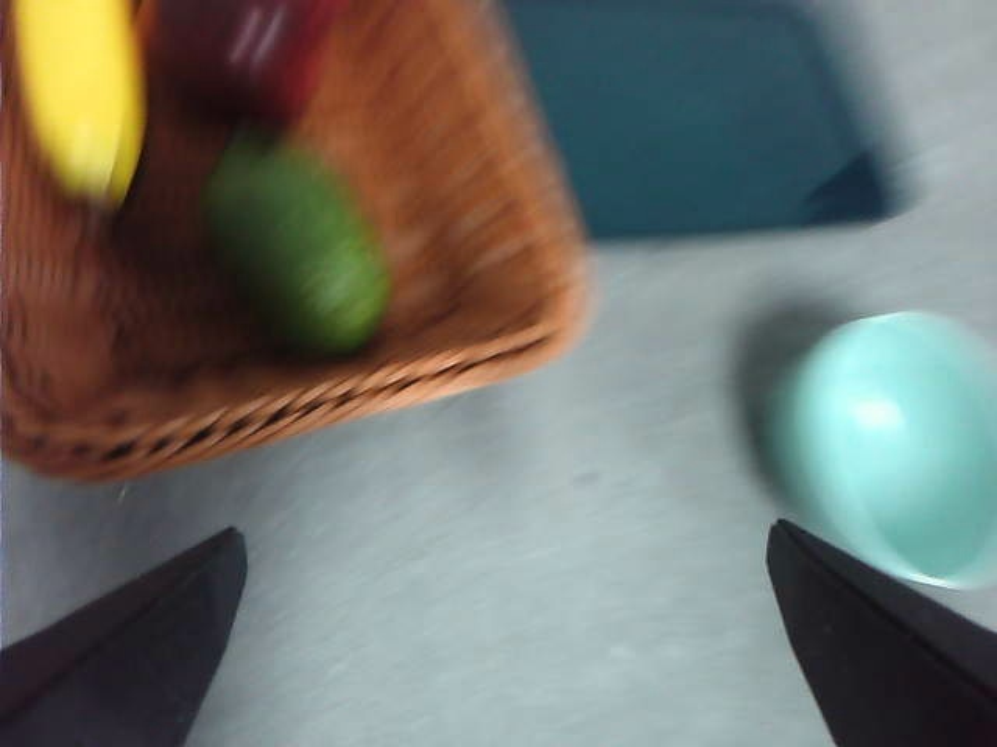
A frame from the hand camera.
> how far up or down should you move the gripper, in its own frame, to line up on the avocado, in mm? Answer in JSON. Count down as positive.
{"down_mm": -25}
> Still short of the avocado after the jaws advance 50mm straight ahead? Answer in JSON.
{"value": true}
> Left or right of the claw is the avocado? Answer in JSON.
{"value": "left"}
